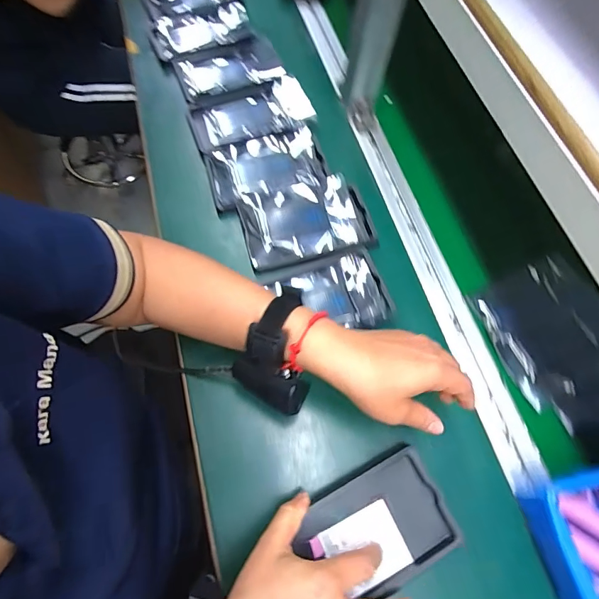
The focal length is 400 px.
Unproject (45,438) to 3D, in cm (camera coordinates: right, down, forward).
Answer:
(-15.1, 8.2, 23.3)

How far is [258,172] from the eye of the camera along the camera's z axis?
52.8 cm

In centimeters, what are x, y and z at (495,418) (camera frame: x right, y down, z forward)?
(20.9, 12.6, 44.5)

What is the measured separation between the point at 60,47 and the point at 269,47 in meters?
0.459

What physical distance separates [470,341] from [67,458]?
0.417 meters

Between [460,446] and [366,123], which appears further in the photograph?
[366,123]

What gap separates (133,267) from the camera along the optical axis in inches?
12.94

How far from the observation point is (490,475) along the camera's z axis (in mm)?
431

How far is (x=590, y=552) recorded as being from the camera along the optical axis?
39.1 centimetres

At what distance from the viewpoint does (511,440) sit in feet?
1.436

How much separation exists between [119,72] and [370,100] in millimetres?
594

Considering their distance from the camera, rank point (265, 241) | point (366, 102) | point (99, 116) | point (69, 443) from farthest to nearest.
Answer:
point (99, 116) > point (366, 102) > point (265, 241) > point (69, 443)

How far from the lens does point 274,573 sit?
313 millimetres

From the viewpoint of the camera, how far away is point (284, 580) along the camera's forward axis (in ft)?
1.009

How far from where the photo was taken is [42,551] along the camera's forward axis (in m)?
0.208

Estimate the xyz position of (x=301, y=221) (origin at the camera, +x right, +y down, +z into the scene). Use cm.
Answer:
(0.2, -10.1, 50.8)

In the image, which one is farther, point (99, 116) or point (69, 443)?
point (99, 116)

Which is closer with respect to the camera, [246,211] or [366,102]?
[246,211]

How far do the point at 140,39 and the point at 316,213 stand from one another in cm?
41.7

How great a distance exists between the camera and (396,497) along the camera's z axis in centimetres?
38.8

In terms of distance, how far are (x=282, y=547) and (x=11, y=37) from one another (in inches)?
36.38

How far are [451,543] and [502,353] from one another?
8.17 inches

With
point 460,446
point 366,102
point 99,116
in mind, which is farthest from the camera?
point 99,116
